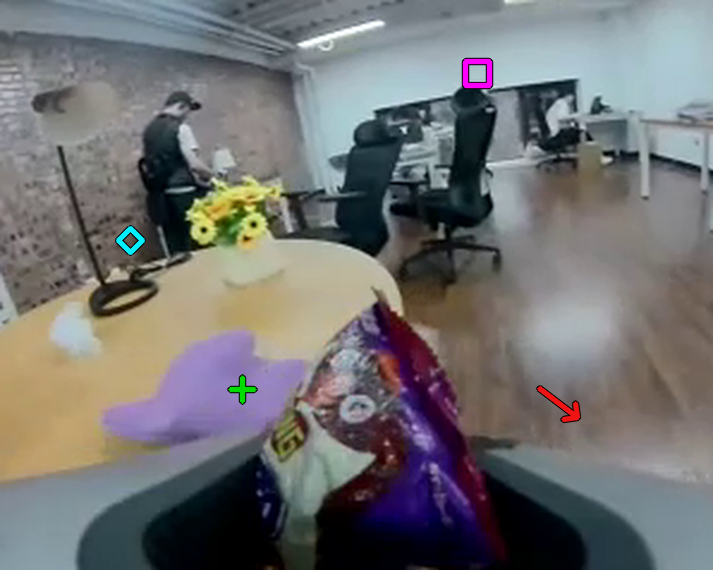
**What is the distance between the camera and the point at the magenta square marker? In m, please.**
4.45 m

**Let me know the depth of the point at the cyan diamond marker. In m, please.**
2.72 m

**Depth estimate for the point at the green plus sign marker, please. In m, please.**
0.32 m

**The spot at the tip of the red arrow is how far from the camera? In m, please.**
0.99 m

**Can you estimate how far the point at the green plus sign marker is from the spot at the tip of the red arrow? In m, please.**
1.08 m

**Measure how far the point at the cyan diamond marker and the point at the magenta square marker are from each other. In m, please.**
4.80 m

